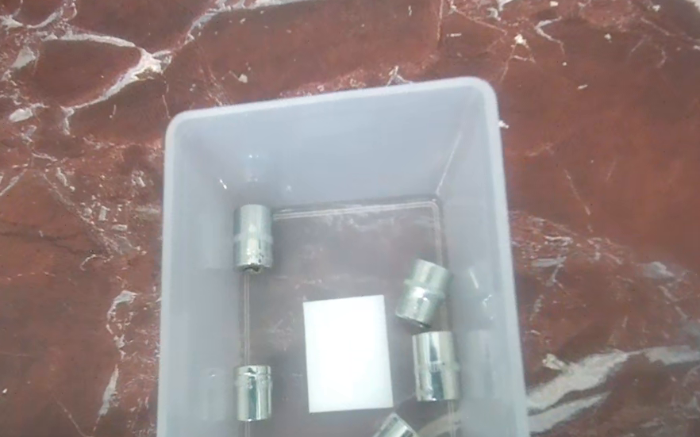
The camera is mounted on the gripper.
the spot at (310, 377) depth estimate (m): 0.225
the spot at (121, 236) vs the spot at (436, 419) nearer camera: spot at (436, 419)
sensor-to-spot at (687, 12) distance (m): 0.274
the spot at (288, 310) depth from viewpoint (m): 0.236
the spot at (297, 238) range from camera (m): 0.247
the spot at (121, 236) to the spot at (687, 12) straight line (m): 0.275
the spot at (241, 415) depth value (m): 0.209
